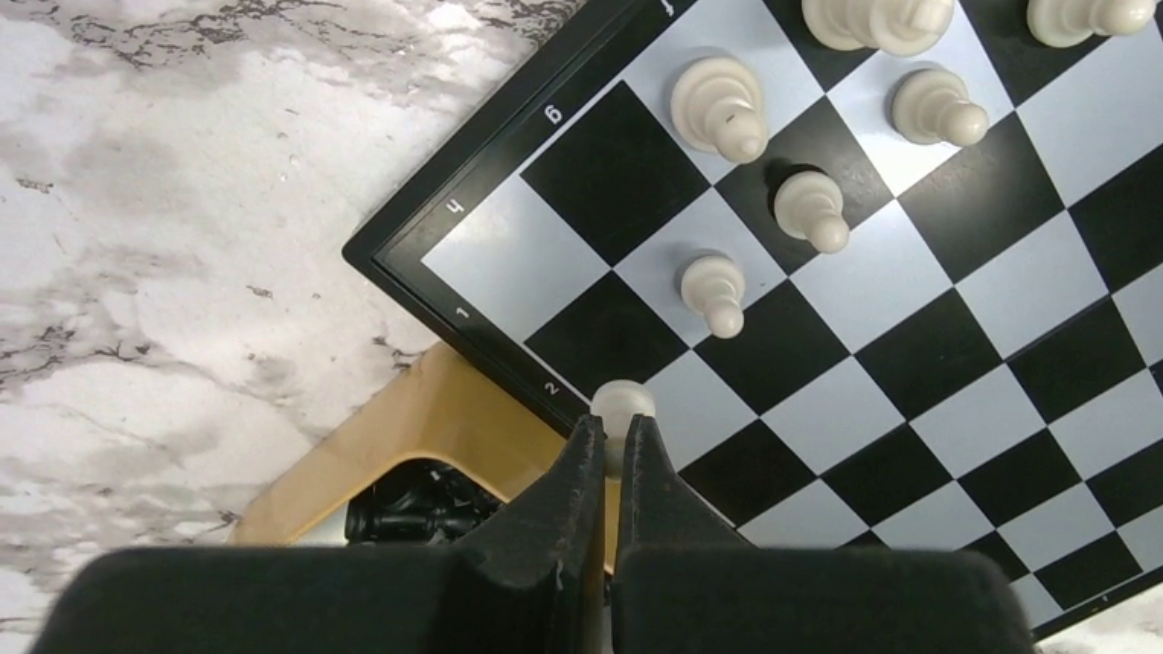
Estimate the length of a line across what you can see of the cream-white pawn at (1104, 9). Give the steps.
Actual size ≈ 2.3 cm
Opposite edges: (1028, 9), (1154, 9)
Size in the image = 1154 − 1028 = 126 px
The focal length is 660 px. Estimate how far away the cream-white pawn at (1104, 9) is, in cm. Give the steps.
Distance from the camera = focal length × actual size ÷ size in the image = 660 × 2.3 ÷ 126 = 12.0 cm
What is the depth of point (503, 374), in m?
0.177
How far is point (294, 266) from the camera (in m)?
0.175
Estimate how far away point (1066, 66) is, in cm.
14.5
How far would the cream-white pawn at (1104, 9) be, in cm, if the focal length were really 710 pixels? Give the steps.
Distance from the camera = focal length × actual size ÷ size in the image = 710 × 2.3 ÷ 126 = 13.0 cm
